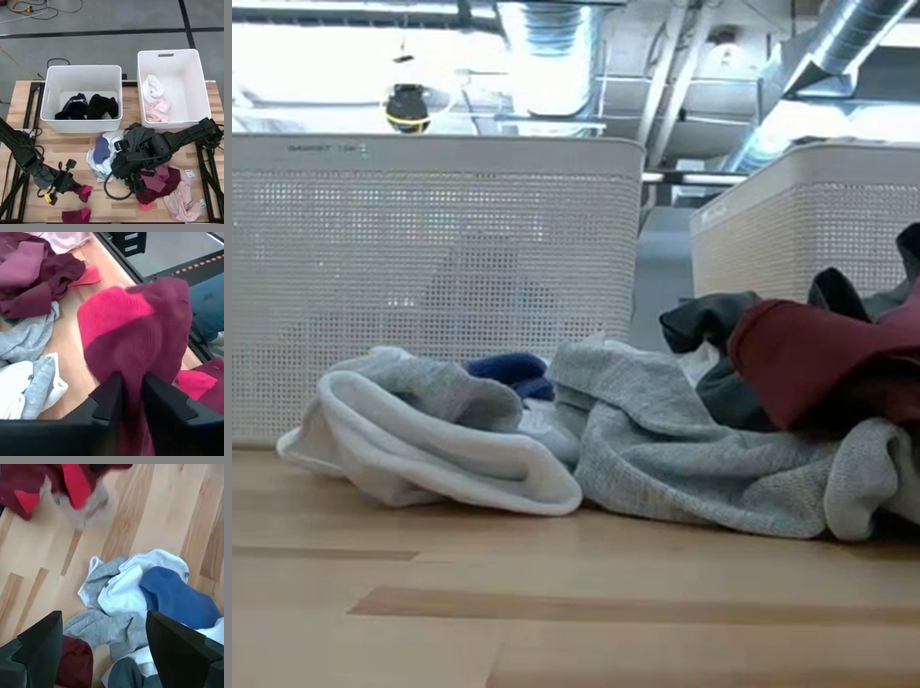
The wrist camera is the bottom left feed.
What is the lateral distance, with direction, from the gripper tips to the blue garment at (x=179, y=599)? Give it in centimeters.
13.6 to the right
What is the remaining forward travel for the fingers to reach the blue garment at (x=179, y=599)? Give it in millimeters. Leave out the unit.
202
